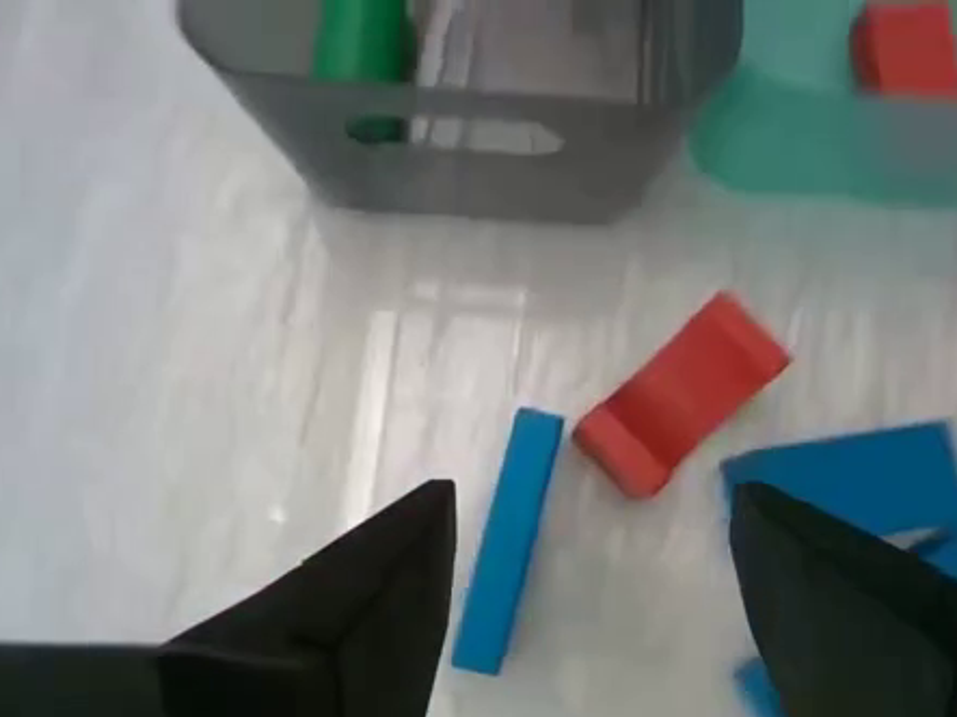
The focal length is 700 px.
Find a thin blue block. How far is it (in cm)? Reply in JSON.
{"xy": [508, 538], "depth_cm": 19.8}
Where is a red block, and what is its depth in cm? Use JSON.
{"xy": [681, 389], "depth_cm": 22.2}
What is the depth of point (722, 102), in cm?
20.2
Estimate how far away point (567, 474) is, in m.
0.23
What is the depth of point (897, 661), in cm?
6.4
